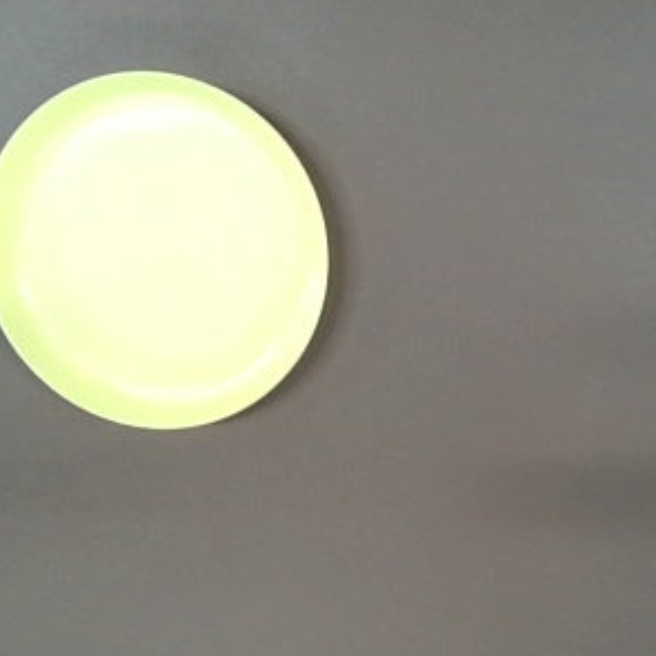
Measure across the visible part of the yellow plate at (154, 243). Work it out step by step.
Real size ≈ 18.6 cm
Edge pixels: (154, 72), (154, 428)
Size in the image = 428 - 72 = 356 px
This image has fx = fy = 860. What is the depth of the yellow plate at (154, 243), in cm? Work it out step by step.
Depth = focal length * real size / size in the image = 860 * 18.6 / 356 = 44.9 cm
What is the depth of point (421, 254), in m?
0.455
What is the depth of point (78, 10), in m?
0.437
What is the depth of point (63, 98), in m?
0.435
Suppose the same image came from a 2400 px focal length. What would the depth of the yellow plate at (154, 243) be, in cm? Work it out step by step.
Depth = focal length * real size / size in the image = 2400 * 18.6 / 356 = 125.4 cm
